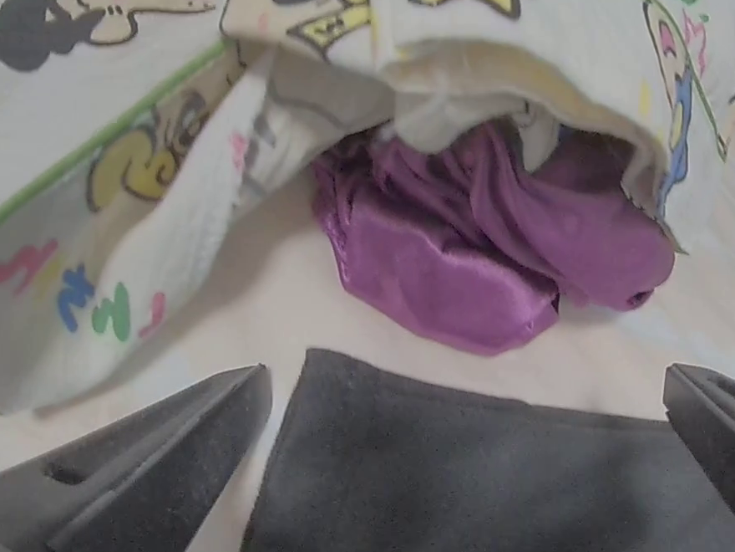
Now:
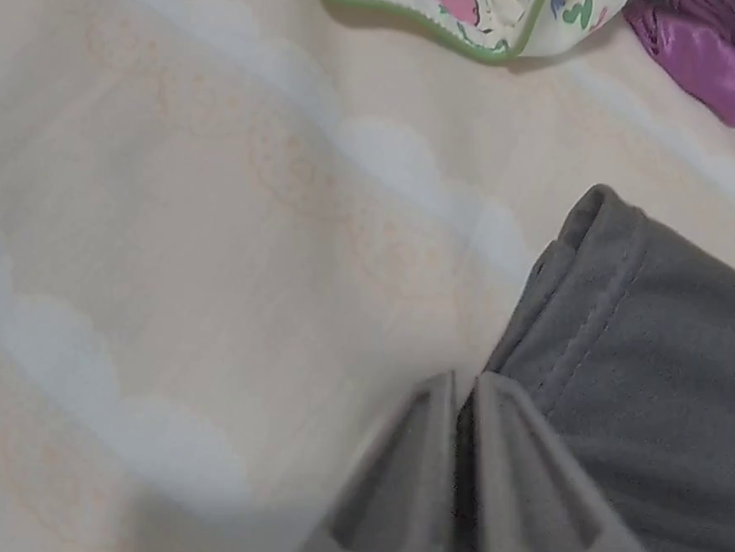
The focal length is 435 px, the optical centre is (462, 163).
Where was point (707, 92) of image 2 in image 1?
[436, 328]
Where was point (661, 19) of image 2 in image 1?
[358, 213]
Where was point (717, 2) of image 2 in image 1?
[439, 180]
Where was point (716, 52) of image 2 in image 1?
[440, 275]
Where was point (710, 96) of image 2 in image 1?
[443, 332]
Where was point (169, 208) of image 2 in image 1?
out of view
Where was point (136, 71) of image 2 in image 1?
out of view
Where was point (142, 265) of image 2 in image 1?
out of view
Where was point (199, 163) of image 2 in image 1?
out of view
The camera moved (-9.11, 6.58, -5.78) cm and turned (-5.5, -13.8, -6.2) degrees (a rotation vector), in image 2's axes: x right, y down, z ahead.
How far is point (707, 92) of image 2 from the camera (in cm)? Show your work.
Same point in image 1: (436, 328)
Lens distortion: too large to triangulate
Estimated depth ≈ 17.5 cm
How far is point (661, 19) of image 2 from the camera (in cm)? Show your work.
Same point in image 1: (358, 213)
Lens distortion: too large to triangulate
Estimated depth ≈ 17.7 cm
